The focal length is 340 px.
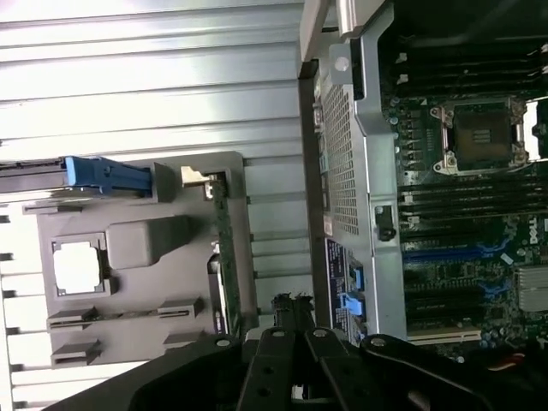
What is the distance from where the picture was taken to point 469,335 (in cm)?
33.1

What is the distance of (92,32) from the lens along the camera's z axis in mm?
349

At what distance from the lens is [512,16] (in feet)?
0.952

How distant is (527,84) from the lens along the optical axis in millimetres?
334

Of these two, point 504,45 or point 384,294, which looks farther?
point 504,45

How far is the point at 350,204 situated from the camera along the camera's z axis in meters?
0.231

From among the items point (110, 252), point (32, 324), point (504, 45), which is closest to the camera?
point (110, 252)

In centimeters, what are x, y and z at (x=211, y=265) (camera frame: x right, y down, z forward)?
(-5.1, 4.7, 28.1)

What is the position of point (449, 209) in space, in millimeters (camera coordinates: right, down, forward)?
(178, 0, 337)

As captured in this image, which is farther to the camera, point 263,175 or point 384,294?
point 263,175

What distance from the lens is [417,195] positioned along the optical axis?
1.101 feet

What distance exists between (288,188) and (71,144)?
234 millimetres

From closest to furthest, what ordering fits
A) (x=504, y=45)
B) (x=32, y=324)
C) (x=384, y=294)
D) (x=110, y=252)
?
(x=384, y=294), (x=110, y=252), (x=504, y=45), (x=32, y=324)

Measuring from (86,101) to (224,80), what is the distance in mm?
147

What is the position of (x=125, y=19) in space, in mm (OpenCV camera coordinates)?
(-155, -199, 349)

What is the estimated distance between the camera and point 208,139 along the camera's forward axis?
35.3cm

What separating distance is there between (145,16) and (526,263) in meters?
0.471

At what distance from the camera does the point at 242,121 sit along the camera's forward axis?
1.155ft

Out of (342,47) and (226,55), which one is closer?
(342,47)

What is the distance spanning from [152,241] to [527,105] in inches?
14.54

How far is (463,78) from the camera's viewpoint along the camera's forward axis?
334 millimetres

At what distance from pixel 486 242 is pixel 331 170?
0.191m

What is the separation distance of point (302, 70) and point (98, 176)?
20.7cm
